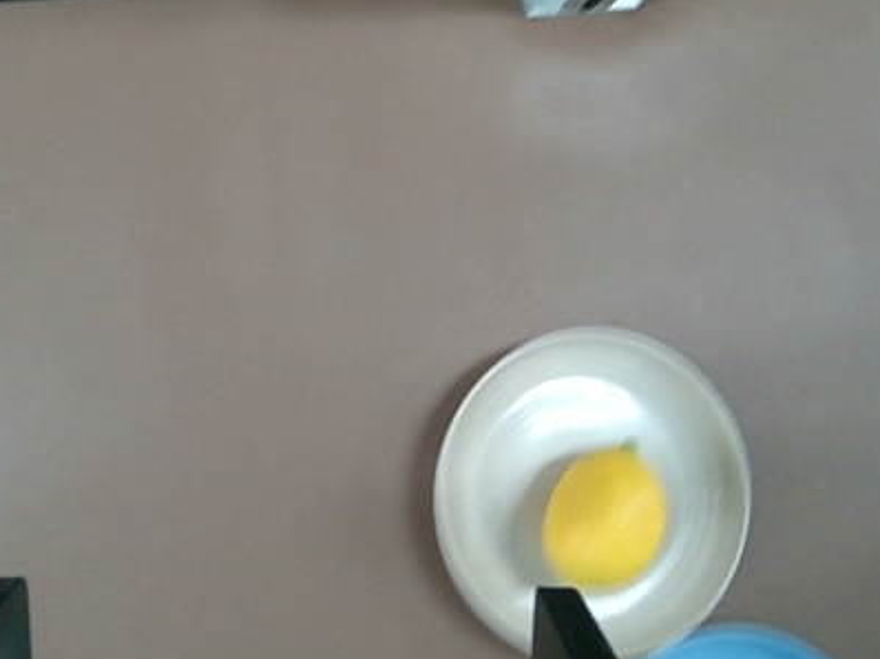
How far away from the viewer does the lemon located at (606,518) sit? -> I'd say 48 centimeters.
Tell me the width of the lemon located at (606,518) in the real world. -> About 7 centimeters, judging by the image.
